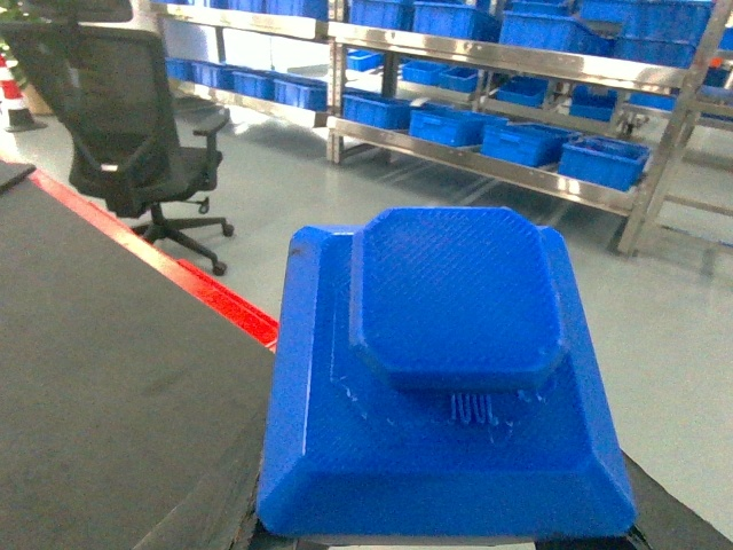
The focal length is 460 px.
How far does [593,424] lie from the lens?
6.3cm

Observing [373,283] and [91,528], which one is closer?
[373,283]

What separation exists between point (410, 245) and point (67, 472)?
15.96 inches

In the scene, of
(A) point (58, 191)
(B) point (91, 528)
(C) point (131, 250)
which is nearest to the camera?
(B) point (91, 528)

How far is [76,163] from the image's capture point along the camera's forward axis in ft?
5.620

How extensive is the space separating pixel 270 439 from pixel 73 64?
1.805 meters

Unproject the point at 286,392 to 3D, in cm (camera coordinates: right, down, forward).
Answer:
(-1.3, 1.5, 6.5)

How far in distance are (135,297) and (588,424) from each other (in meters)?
0.590

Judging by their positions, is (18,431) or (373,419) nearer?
(373,419)

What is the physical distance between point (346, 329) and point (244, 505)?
0.091ft

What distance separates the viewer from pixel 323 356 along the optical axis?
6.6 cm

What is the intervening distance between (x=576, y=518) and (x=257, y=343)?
465 mm

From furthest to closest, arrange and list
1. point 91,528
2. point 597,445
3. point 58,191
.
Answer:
1. point 58,191
2. point 91,528
3. point 597,445

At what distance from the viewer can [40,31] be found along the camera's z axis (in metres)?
1.360

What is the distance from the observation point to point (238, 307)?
1.829 feet

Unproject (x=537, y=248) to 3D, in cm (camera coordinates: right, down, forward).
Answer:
(2.4, -0.6, 6.9)

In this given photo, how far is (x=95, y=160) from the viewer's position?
64.59 inches

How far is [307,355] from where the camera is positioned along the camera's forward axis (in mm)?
66

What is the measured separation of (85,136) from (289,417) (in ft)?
6.421

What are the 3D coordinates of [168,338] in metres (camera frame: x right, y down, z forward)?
(-0.223, 0.056, 0.496)

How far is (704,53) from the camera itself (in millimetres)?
1924

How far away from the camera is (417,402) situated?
0.205ft

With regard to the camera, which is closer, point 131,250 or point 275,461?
point 275,461
